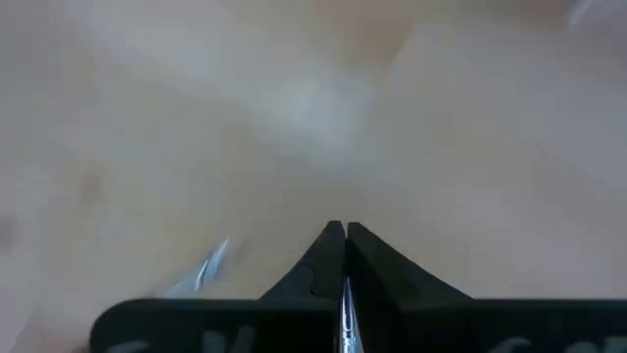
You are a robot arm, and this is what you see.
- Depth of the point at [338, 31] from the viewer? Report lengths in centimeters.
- About 11.7 centimeters
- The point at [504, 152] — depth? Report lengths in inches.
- About 4.5 inches
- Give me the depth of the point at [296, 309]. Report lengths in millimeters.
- About 35 millimeters
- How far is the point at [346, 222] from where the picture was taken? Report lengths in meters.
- About 0.111 meters
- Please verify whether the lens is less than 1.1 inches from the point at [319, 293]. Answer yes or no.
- No
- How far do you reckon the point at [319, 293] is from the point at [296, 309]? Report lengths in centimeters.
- About 2.6 centimeters
